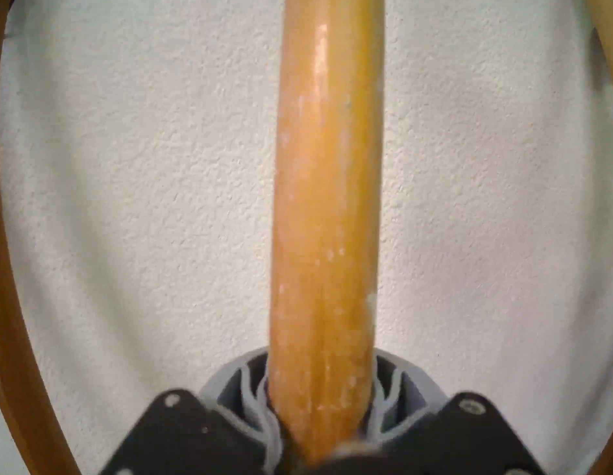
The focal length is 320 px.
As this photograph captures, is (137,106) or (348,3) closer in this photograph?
(348,3)

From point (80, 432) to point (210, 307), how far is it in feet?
0.611

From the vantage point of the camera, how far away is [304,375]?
0.082 m

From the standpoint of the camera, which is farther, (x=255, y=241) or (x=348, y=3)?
(x=255, y=241)

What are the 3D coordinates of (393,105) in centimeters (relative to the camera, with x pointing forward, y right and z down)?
(23.4, 6.5, -10.0)

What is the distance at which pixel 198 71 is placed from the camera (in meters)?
0.211

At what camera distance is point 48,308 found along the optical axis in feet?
0.746

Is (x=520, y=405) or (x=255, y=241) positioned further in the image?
(x=520, y=405)

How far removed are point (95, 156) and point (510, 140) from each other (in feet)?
1.075

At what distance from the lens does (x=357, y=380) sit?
8.3 cm

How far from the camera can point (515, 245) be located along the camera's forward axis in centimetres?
27.4

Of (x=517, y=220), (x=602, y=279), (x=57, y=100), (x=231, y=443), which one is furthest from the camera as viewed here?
(x=602, y=279)

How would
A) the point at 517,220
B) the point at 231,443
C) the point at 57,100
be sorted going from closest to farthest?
the point at 231,443 → the point at 57,100 → the point at 517,220

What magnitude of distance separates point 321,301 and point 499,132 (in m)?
0.255

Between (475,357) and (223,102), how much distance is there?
1.057 ft

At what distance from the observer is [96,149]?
212 millimetres

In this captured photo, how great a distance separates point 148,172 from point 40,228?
9.6 cm

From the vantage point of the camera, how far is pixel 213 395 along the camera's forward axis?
86 millimetres

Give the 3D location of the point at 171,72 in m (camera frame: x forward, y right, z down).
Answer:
(0.209, -0.093, -0.113)

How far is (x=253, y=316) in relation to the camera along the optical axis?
252 millimetres

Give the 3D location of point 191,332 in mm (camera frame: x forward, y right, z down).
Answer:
(248, -92, 75)

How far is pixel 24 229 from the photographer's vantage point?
0.214 m

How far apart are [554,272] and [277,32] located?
1.095 feet
